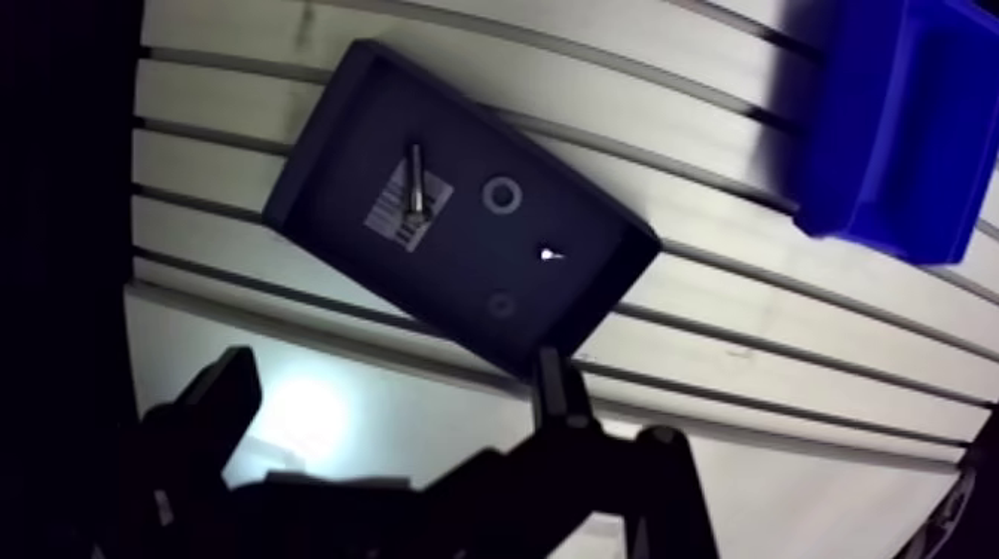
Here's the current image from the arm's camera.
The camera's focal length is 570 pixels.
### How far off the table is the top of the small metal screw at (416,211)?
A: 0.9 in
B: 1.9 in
A

